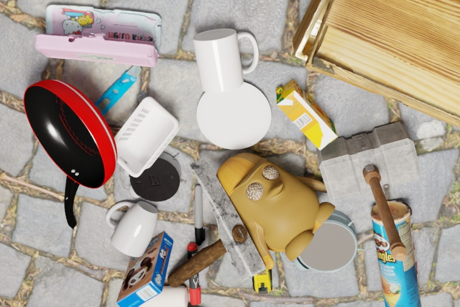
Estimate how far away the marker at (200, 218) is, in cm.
109.9
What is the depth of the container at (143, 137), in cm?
99.6
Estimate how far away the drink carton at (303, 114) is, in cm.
97.6
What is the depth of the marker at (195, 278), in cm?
114.9
